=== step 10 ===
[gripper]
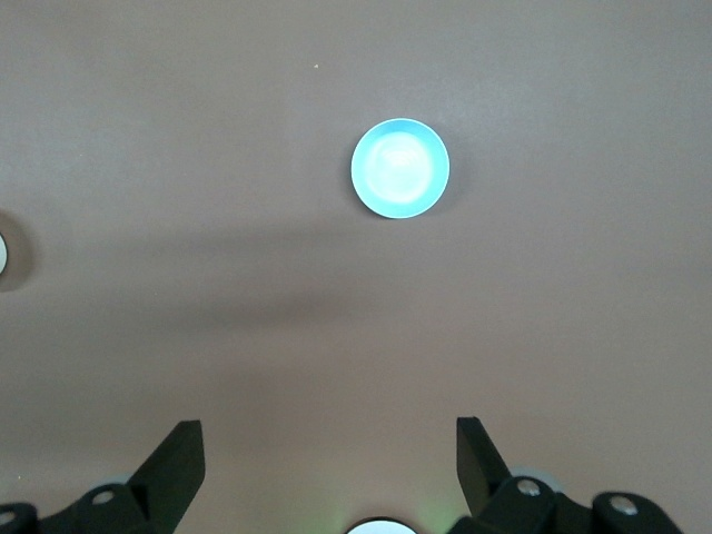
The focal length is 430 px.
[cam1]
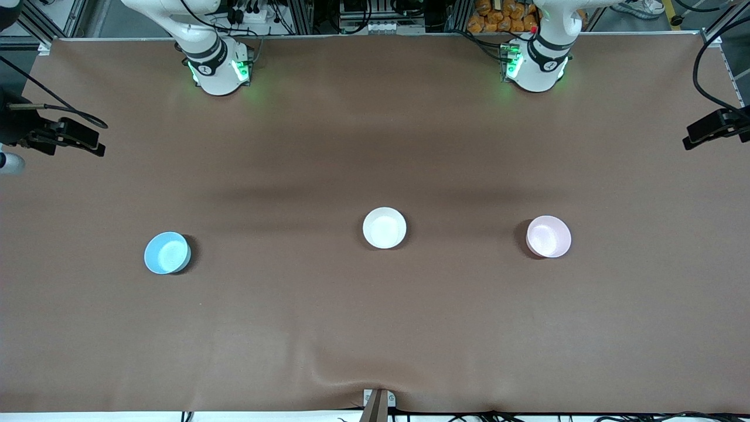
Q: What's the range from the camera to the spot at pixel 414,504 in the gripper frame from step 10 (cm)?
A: Roughly 68.5 cm
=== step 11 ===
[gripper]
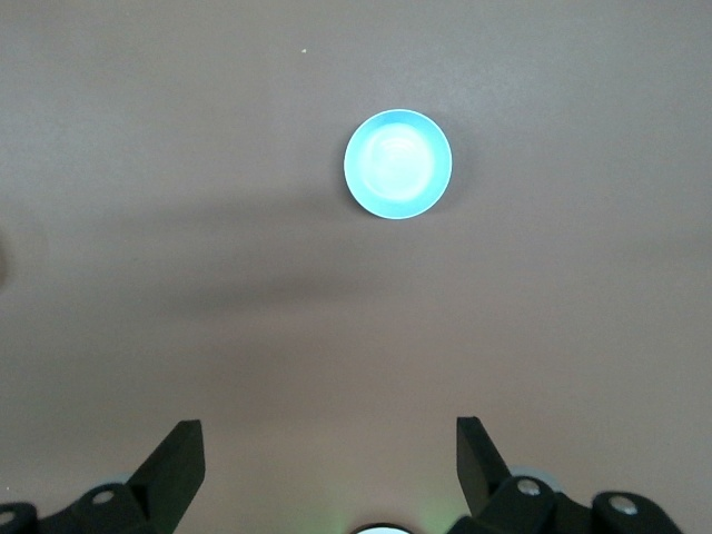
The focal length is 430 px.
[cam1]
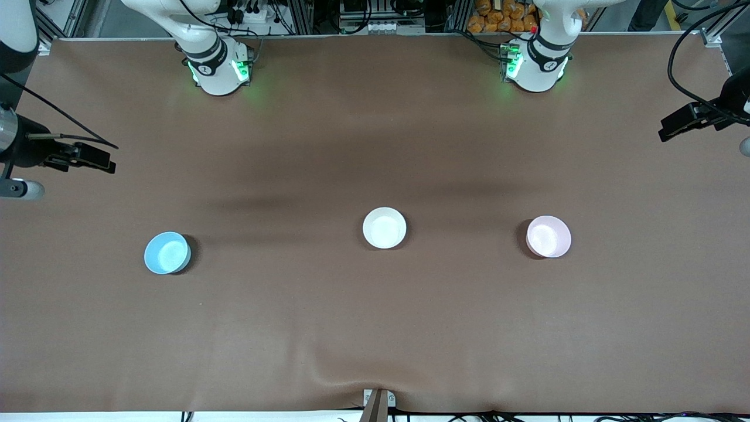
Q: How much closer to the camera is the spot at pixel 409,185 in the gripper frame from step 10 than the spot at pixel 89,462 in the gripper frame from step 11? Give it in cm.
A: 9.7 cm
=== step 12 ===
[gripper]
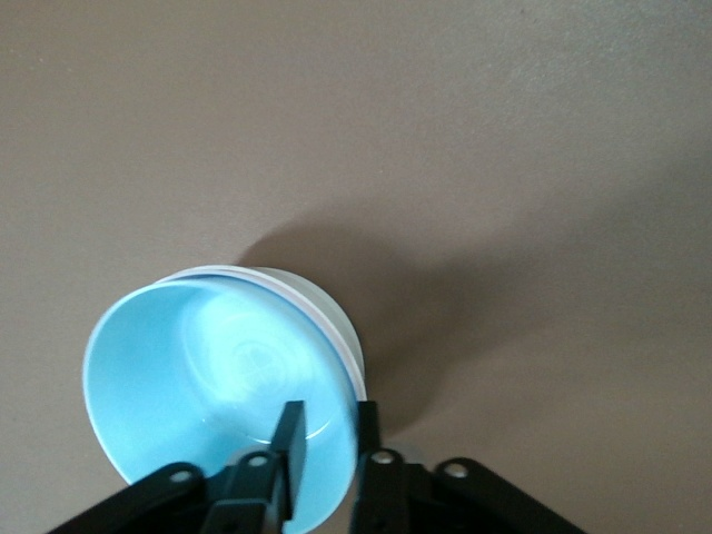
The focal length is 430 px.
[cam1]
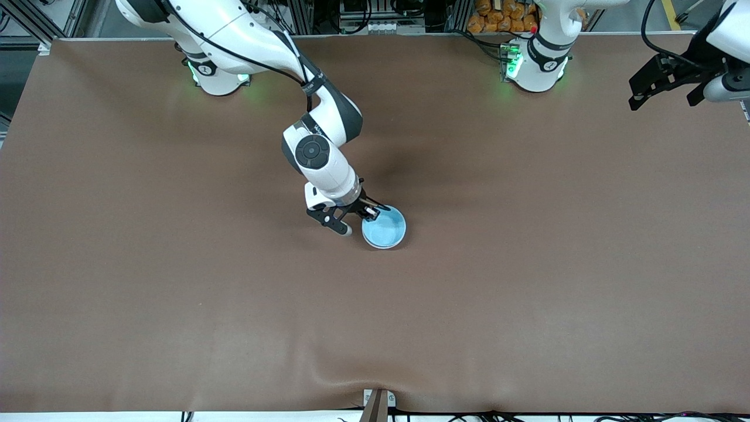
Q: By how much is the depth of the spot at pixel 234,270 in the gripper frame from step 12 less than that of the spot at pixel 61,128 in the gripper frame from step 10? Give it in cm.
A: 40.2 cm
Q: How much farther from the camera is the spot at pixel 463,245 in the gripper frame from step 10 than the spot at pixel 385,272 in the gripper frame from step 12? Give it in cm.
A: 38.4 cm
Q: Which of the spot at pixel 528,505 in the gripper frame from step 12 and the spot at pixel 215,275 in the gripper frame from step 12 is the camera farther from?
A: The spot at pixel 215,275 in the gripper frame from step 12
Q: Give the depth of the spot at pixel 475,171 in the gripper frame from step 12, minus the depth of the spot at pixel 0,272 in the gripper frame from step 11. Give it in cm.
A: -39.3 cm
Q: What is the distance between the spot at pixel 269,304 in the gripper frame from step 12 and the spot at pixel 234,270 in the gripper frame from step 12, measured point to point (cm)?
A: Roughly 2.2 cm
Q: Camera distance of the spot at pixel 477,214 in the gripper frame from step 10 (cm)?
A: Roughly 57.4 cm
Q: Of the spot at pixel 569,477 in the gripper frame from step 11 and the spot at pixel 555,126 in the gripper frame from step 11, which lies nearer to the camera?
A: The spot at pixel 555,126 in the gripper frame from step 11
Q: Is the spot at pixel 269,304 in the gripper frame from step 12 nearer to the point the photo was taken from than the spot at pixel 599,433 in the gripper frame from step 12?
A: Yes
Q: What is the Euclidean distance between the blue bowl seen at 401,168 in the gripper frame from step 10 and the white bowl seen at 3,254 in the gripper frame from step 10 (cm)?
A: Roughly 56.4 cm
